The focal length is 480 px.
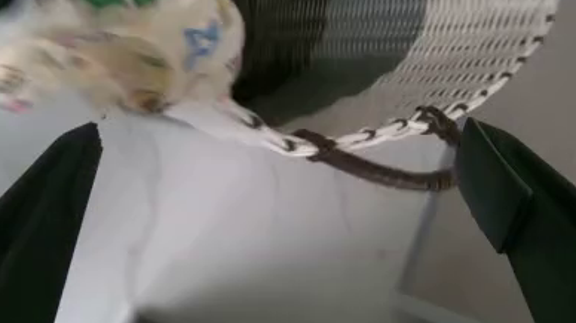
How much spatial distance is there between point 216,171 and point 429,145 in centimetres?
56.1

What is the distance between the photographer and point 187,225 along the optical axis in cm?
74.8

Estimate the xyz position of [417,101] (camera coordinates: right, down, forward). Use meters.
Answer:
(0.119, -0.056, 0.455)

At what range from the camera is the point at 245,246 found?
82.2 cm

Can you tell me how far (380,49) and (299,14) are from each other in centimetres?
16.2

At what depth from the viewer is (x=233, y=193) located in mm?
798

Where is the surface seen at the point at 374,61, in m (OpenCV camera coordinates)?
(0.105, -0.124, 0.599)

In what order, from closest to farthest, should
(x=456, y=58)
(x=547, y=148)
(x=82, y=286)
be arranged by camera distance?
(x=456, y=58), (x=82, y=286), (x=547, y=148)

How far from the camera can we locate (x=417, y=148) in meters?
1.100

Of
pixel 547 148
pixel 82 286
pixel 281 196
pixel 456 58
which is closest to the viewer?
pixel 456 58

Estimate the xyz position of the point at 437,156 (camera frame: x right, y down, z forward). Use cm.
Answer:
(34.3, -1.3, 114.9)

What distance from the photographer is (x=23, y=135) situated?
59.4 centimetres

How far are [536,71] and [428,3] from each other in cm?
63.2

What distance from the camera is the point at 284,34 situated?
723mm

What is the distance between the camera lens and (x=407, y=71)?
54.3cm

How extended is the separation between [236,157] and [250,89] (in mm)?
143

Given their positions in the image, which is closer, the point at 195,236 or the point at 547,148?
the point at 195,236

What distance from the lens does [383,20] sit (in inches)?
24.92

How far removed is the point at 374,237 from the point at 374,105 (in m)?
0.616

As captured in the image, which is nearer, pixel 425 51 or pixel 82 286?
pixel 425 51

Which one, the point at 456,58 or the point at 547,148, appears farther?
the point at 547,148

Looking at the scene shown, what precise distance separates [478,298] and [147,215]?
2.267 ft

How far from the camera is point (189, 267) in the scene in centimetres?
75.8
